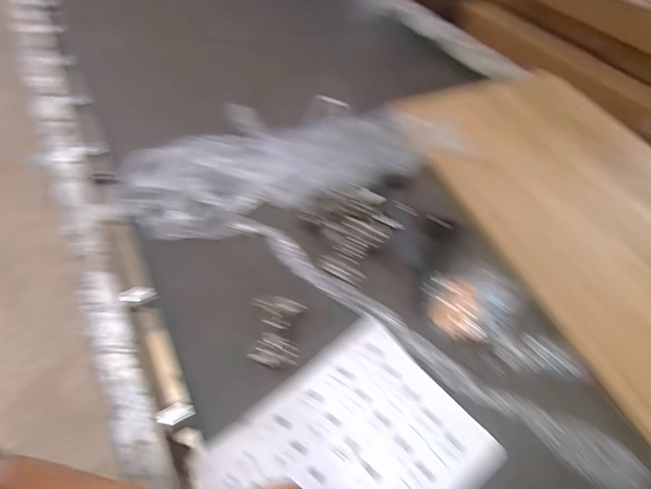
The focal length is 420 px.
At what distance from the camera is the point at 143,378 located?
22.04 inches

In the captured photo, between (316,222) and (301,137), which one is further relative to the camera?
(301,137)

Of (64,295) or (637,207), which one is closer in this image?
(637,207)

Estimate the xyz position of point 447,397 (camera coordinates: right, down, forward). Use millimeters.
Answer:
(153, 193, 522)

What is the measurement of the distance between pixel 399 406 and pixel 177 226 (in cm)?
44.9

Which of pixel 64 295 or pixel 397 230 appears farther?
pixel 64 295

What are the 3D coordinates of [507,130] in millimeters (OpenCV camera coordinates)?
(373, -232, 849)

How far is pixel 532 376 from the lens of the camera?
0.538m

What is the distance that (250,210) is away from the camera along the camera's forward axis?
0.713 meters

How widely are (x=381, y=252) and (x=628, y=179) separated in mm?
534

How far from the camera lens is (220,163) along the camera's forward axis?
0.734 meters

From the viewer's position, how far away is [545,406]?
514 millimetres

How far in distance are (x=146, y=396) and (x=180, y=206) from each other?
31.6 centimetres

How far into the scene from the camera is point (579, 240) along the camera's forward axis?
80.6 cm

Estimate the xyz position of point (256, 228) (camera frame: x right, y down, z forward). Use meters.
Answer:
(-0.116, -0.028, 0.698)

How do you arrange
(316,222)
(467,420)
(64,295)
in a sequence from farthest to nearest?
(64,295), (316,222), (467,420)

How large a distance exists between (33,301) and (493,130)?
1.969 meters

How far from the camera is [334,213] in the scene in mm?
686

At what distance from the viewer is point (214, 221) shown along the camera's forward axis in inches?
27.57

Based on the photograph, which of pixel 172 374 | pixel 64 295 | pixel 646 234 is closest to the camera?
pixel 172 374

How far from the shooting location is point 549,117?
0.842 meters

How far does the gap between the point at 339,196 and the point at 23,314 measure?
178.5 centimetres

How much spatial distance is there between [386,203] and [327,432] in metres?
0.360
